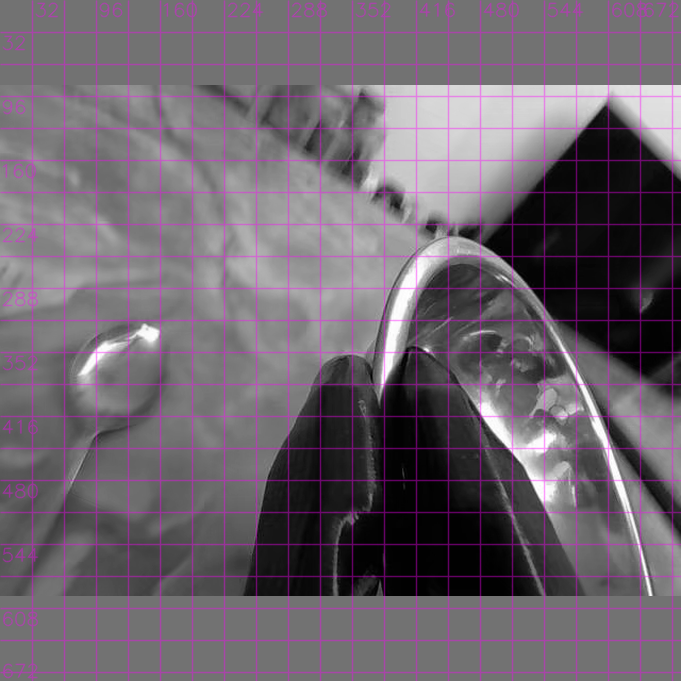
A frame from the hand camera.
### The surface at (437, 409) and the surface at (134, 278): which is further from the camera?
the surface at (134, 278)

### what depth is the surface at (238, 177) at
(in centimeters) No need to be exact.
49 centimeters

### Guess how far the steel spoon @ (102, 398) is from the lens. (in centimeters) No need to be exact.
17 centimeters

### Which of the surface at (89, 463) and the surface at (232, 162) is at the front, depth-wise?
the surface at (89, 463)

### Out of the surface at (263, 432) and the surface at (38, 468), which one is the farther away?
the surface at (263, 432)

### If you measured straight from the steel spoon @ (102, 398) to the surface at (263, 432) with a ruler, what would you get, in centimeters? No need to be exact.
8 centimeters

